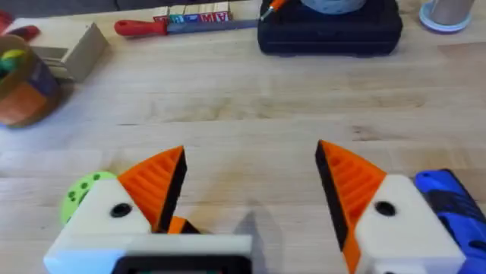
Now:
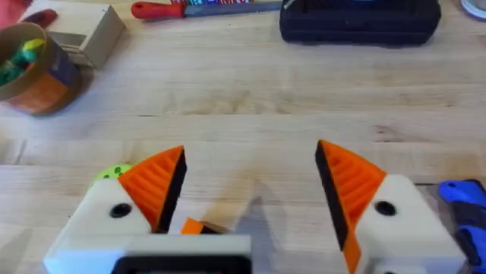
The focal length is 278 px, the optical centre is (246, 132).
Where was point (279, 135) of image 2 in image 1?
[261, 138]
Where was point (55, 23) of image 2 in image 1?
[37, 38]
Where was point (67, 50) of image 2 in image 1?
[48, 63]
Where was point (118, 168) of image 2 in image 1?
[98, 176]
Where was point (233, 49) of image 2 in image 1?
[214, 62]
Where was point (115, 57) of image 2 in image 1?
[96, 71]
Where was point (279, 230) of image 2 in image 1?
[263, 230]
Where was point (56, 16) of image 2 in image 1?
[38, 32]
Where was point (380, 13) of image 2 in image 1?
[349, 24]
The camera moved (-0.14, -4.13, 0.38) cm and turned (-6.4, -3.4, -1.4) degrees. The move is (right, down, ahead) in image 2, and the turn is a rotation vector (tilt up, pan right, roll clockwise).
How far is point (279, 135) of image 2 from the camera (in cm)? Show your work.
Same point in image 1: (261, 138)
Lens distortion: small
Without the rotation = (261, 138) rotated by (6.4, 3.4, 1.4) degrees = (278, 107)
Parallax in y = 107 - 135 = -28 px
Pixels from centre = 107 - 132 = -25 px
Depth = (focal length × move down - pixels from centre × move ahead) / parallax = (278 × (-4.13) - (-25) × 0.38) / (-28) = (-1148.14 - (-9.5)) / (-28) = -1138.64 / (-28) = 40.7 cm
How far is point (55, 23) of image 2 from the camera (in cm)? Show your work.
Same point in image 1: (37, 38)
Lens distortion: small
Without the rotation = (37, 38) rotated by (6.4, 3.4, 1.4) degrees = (56, 2)
Parallax in y = 2 - 23 = -21 px
Pixels from centre = 2 - 132 = -130 px
Depth = (focal length × move down - pixels from centre × move ahead) / parallax = (278 × (-4.13) - (-130) × 0.38) / (-21) = (-1148.14 - (-49.4)) / (-21) = -1098.74 / (-21) = 52.3 cm
